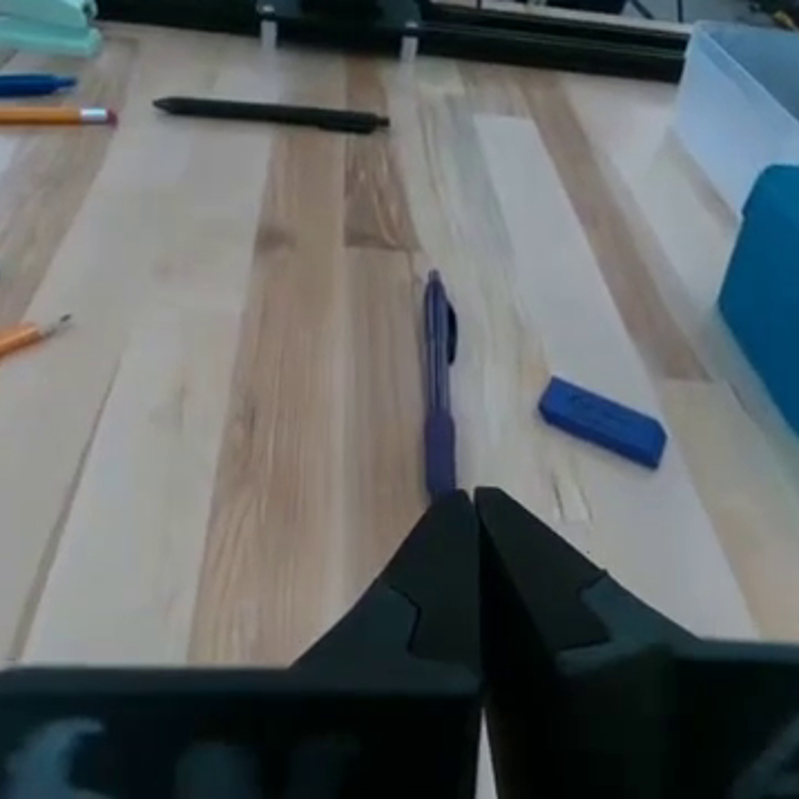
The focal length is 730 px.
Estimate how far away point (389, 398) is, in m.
0.289
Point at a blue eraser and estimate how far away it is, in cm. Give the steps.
Location: (603, 422)
Edges: (543, 396), (664, 448)
Span in the image = sqrt((664 - 543)^2 + (448 - 396)^2) = 132 px
True span ≈ 5.0 cm
Distance from the camera = focal length * true span / span in the image = 730 * 5.0 / 132 = 27.7 cm
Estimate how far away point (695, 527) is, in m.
0.260
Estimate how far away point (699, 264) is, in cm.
39.4
